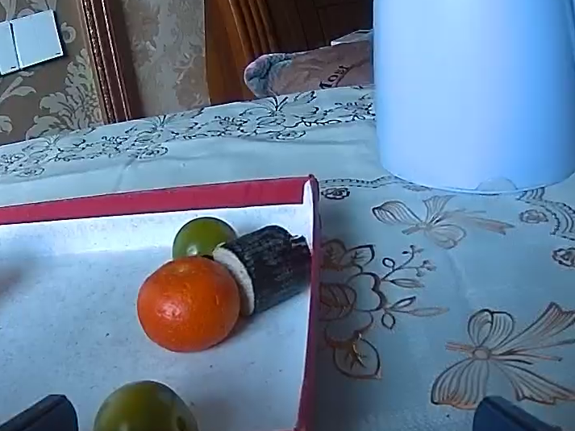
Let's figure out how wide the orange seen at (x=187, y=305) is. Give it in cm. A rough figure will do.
approximately 4 cm
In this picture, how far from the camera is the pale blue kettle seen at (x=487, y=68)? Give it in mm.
approximately 337 mm
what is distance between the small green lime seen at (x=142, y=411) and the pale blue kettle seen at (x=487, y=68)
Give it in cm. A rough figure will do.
approximately 28 cm
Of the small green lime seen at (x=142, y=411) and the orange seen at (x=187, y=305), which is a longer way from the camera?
the orange
